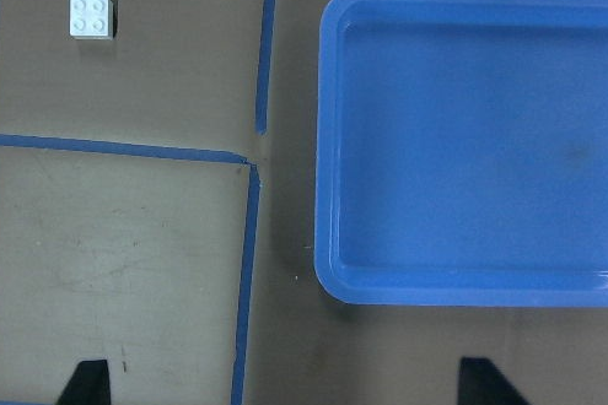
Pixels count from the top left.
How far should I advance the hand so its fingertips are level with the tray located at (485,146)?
Along the gripper's pointing direction, the tray located at (485,146) lies ahead of the fingertips by 35.2 centimetres.

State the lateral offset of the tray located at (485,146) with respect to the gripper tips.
The side offset from the fingertips to the tray located at (485,146) works out to 20.0 centimetres right.

